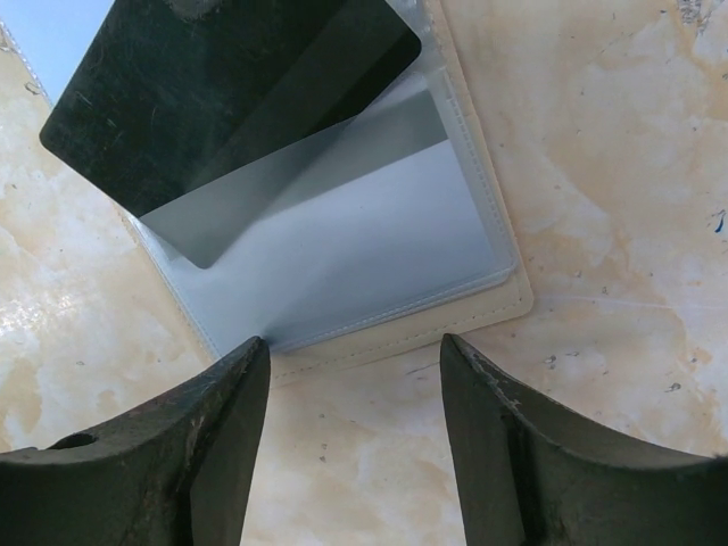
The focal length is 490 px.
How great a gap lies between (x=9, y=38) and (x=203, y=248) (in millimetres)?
74

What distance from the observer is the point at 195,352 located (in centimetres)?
16.0

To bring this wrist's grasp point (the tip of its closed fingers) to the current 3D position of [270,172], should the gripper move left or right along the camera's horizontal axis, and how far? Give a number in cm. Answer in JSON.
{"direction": "left", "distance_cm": 2.1}

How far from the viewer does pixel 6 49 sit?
0.131 m

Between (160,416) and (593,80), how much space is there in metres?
0.127

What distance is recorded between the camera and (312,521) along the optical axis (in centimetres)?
18.3

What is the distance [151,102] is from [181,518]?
9.0cm

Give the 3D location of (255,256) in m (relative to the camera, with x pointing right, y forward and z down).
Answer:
(-0.031, 0.139, -0.005)

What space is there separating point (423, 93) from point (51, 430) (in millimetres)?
169

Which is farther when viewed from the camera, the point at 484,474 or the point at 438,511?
the point at 438,511

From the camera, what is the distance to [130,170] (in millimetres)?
124

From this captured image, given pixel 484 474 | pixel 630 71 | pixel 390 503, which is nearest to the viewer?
pixel 484 474

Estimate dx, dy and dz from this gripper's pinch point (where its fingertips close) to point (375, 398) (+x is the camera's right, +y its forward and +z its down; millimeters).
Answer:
(7, 14, 20)

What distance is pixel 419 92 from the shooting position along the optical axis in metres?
0.126

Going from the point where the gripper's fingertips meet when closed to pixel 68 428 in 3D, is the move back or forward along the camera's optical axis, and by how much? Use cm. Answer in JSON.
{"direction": "forward", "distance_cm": 2.4}

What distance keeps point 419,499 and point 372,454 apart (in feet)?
0.086

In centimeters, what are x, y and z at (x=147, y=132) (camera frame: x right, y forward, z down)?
(-5.2, 11.9, -3.4)

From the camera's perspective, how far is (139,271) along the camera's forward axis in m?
0.151

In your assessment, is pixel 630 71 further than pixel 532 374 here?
No

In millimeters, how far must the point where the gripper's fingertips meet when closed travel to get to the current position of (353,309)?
10

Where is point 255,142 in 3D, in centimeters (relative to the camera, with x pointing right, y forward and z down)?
(-2.7, 12.1, -3.2)

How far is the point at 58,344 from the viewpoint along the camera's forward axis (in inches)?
6.35

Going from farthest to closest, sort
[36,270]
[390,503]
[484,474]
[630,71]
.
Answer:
1. [390,503]
2. [36,270]
3. [630,71]
4. [484,474]

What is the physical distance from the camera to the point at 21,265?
5.99 inches

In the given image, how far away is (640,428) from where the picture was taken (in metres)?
0.162

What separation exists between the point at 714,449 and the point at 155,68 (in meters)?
0.204

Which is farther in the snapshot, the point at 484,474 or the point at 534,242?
the point at 534,242
